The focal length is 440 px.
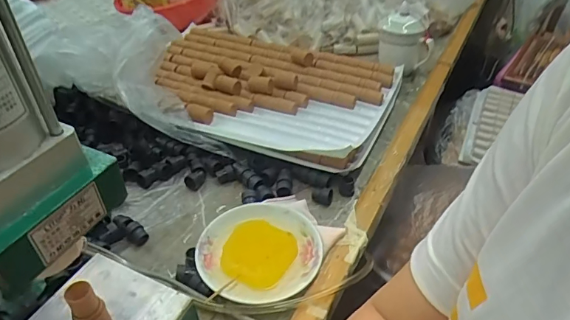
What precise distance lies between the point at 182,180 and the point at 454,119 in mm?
718

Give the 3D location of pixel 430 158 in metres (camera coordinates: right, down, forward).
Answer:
(0.325, -0.002, 0.981)

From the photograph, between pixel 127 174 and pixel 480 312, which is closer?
pixel 480 312

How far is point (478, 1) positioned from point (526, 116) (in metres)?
0.935

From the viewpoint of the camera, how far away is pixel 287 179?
576 millimetres

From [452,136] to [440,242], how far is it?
80.3cm

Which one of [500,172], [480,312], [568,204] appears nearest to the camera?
[568,204]

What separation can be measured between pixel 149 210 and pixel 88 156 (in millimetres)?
285

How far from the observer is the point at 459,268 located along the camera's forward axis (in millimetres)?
269

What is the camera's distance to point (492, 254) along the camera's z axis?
232 millimetres

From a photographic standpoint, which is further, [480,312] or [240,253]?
[240,253]

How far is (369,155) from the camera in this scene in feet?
2.085

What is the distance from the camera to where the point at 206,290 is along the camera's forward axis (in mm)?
454

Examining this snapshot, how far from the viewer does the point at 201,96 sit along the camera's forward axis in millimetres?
659

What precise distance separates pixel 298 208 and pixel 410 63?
409 millimetres

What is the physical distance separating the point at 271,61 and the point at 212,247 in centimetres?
40.4

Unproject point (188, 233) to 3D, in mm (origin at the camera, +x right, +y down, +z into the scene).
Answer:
(-117, 89, 533)

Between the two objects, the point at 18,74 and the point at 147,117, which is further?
the point at 147,117

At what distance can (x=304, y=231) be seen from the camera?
19.90 inches

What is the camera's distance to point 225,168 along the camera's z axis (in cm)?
59.5

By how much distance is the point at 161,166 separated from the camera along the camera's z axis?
23.69 inches

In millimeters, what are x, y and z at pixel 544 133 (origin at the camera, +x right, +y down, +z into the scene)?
(137, -14, 231)

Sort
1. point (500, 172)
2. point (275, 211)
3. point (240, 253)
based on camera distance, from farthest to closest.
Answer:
point (275, 211), point (240, 253), point (500, 172)
